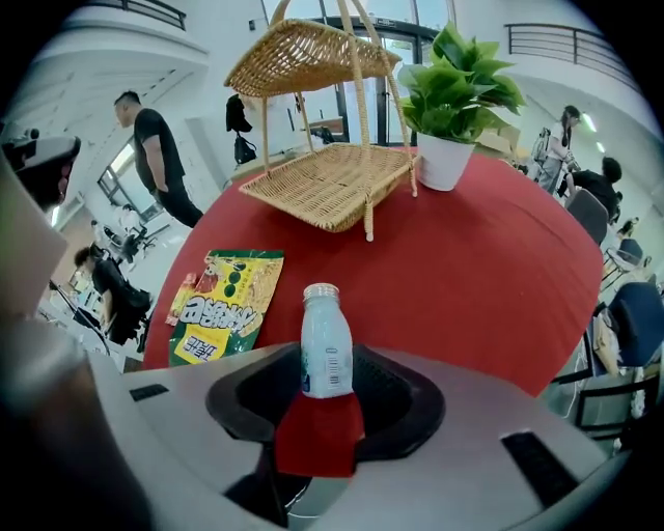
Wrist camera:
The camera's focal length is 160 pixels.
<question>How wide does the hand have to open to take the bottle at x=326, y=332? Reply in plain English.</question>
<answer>Side to side, the width of the bottle at x=326, y=332 is about 3.2 cm.</answer>
